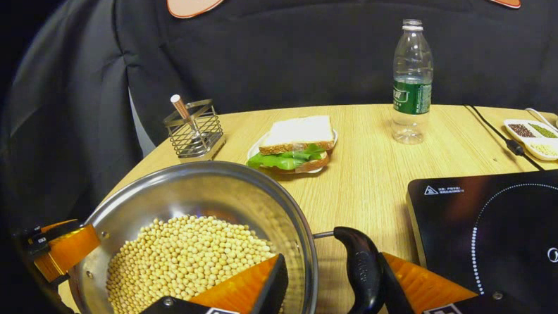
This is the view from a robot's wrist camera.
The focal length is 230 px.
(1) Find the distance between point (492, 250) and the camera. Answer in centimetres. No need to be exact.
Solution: Roughly 10cm from the viewpoint.
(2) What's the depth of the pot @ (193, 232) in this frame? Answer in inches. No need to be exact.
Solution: Its depth is about 10in.
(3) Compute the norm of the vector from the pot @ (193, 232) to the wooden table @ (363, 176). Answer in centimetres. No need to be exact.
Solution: 25cm
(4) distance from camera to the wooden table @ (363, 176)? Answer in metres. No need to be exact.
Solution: About 0.30m.
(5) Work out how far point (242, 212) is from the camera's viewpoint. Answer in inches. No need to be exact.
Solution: Depth: 10in.
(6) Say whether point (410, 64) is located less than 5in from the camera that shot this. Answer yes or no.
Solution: no
